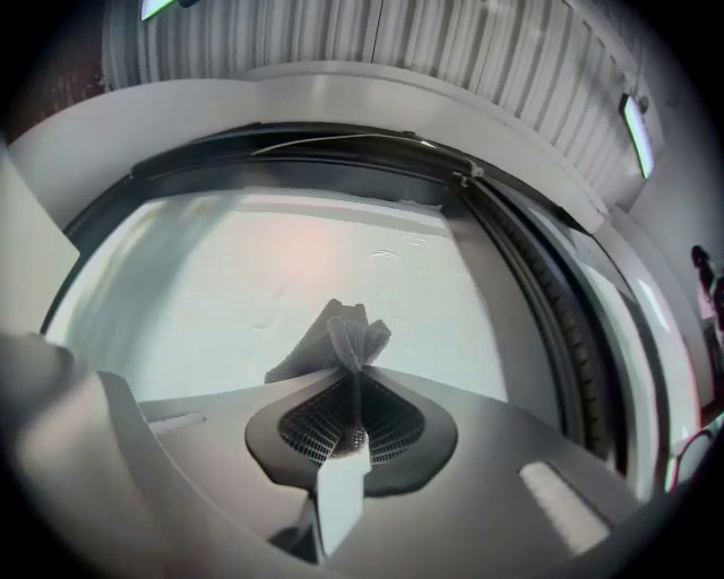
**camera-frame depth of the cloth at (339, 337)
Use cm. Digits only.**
10.3

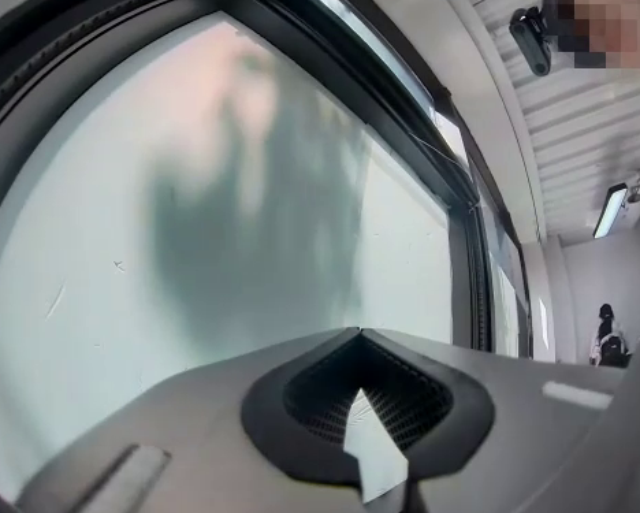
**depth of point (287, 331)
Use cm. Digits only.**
24.5

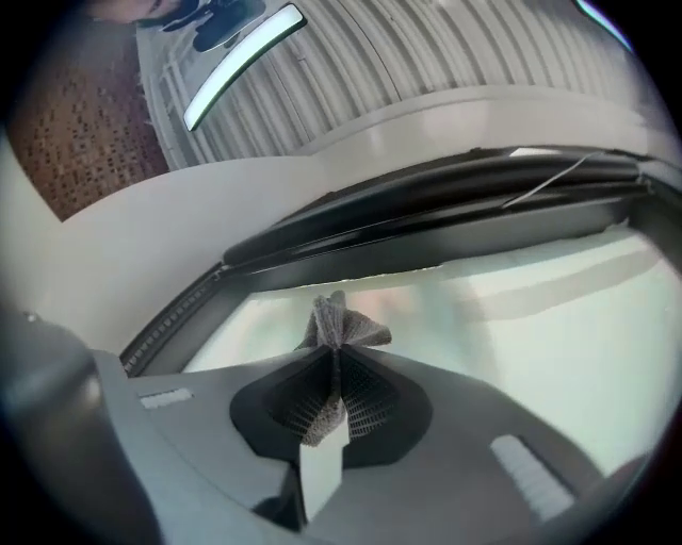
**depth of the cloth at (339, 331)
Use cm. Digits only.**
10.3

